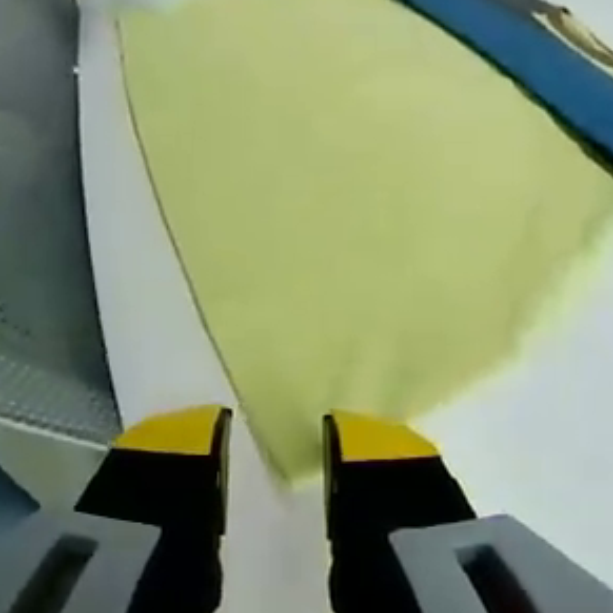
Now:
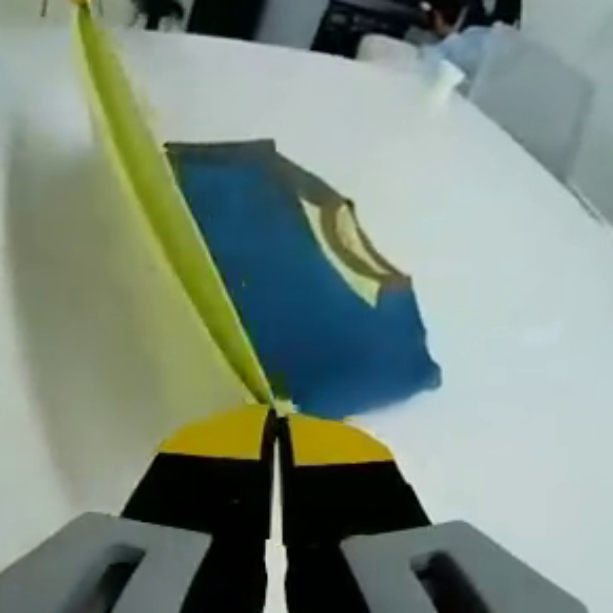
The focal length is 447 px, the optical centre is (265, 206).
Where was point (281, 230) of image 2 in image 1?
[523, 30]
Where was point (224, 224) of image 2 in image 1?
[468, 26]
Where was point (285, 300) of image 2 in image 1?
[568, 86]
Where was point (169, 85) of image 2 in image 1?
out of view
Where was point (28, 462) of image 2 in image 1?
[360, 318]
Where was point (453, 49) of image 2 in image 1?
out of view
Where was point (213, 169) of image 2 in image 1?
out of view
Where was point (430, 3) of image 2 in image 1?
out of view
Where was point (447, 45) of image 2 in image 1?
out of view
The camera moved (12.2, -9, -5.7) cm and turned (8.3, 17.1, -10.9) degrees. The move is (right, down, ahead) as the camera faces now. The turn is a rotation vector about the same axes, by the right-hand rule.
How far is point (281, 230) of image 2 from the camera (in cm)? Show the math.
In image 1: (523, 30)
Lens distortion: too large to triangulate
Estimated depth ~ 44.6 cm
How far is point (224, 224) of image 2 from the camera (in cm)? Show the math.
In image 1: (468, 26)
Lens distortion: too large to triangulate
Estimated depth ~ 42.6 cm
